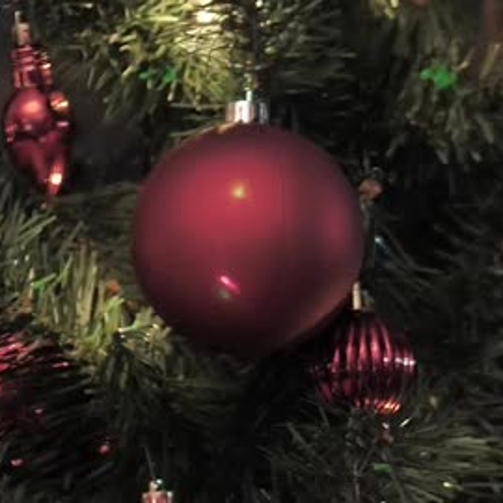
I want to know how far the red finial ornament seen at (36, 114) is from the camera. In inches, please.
30.0 in.
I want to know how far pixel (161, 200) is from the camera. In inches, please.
26.9 in.
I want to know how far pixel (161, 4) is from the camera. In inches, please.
29.0 in.
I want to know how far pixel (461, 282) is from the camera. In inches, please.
30.0 in.
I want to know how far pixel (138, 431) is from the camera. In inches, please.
28.9 in.
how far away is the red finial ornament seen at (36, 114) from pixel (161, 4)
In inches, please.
2.5 in.
